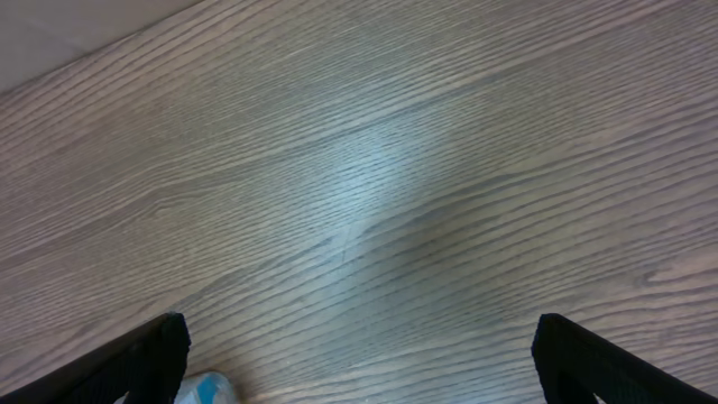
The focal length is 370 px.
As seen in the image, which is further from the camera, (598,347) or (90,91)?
(90,91)

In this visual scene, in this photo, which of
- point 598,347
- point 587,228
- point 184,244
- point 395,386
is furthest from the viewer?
point 184,244

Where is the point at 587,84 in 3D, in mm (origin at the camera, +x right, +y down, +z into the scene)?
(196, -98, 305)

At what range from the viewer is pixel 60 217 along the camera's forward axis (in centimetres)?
37.3

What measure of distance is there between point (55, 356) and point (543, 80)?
0.549 metres

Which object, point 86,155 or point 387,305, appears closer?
point 387,305

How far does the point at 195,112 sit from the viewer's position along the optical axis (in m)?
0.350

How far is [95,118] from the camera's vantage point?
36.4cm

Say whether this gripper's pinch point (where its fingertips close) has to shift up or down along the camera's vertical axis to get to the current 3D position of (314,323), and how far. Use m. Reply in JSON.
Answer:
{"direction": "down", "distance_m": 0.081}

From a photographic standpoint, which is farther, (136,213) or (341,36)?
(136,213)

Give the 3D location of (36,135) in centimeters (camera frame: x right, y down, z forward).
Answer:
(-33.1, -6.8, 37.3)

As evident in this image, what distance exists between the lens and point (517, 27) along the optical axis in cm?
31.1

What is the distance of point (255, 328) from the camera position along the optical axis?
0.349m

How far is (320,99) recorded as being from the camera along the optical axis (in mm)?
334

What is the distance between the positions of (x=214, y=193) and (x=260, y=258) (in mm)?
77

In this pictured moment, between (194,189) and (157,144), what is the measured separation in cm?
5.9

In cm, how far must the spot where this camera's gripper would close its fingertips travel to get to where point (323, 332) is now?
26.3

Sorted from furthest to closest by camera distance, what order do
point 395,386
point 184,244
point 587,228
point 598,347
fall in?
1. point 184,244
2. point 395,386
3. point 587,228
4. point 598,347

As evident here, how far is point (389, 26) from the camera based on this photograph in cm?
32.4

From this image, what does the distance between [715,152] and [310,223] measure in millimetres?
344

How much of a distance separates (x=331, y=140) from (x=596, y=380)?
0.939 ft

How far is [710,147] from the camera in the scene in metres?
0.295

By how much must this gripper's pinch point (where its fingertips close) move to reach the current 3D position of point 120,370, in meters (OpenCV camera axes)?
(-0.045, -0.002, -0.025)

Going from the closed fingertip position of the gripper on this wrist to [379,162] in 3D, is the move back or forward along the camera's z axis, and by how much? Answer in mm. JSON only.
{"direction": "forward", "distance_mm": 234}

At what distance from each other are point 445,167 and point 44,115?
408mm

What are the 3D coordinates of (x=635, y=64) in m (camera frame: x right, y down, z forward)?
(0.233, -0.113, 0.300)

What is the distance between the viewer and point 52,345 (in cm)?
37.8
